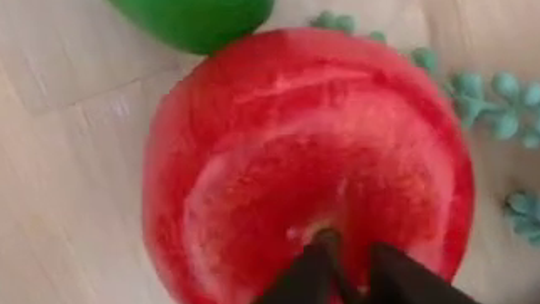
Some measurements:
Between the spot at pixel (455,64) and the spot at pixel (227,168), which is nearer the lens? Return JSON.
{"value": "spot at pixel (227,168)"}
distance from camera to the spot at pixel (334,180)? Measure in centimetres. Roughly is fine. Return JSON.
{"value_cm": 11}
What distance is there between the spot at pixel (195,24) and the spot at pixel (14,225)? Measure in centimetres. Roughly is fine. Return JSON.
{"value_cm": 9}
